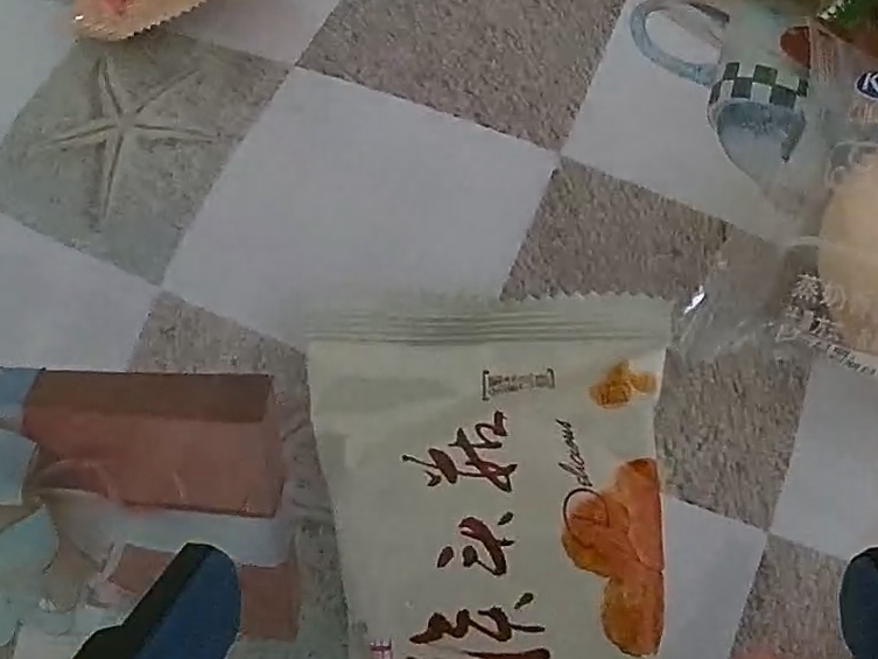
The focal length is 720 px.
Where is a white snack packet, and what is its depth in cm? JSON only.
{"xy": [504, 549], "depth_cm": 10.7}
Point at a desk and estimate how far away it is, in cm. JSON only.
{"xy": [411, 153], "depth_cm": 14.6}
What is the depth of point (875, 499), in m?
0.135
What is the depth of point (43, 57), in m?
0.145
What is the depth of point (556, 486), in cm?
11.1
